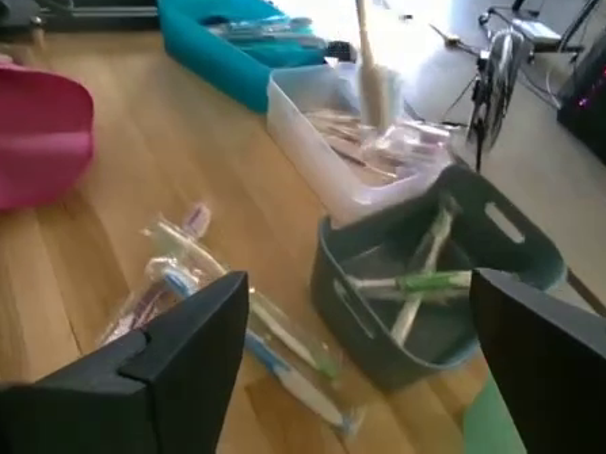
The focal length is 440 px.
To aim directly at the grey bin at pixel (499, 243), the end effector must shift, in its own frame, down.
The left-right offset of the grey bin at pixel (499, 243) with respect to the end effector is 15.6 cm to the right.
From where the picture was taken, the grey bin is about 42.4 cm away.
